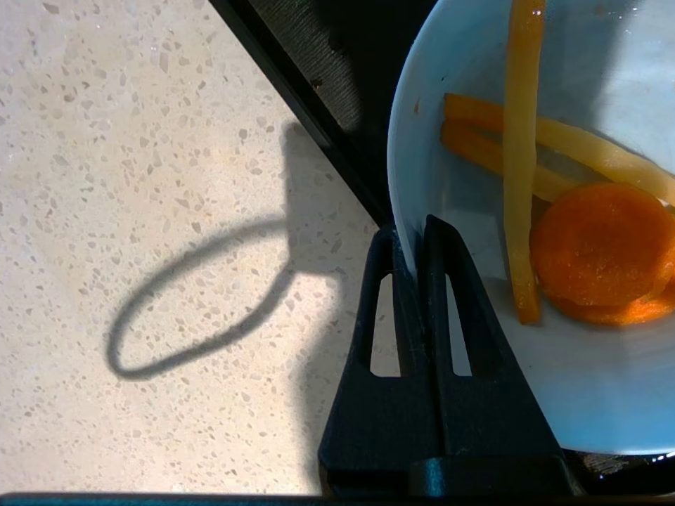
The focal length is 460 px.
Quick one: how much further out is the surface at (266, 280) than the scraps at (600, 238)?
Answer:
6.7 cm.
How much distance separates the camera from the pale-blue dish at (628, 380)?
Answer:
12.8 cm.
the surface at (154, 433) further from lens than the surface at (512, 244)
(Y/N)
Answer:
Y.
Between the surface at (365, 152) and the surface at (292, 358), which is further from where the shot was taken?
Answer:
The surface at (292, 358).
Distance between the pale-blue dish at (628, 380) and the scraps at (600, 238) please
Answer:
4.3 cm.
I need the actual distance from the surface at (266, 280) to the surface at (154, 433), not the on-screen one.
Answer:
12.5 cm.
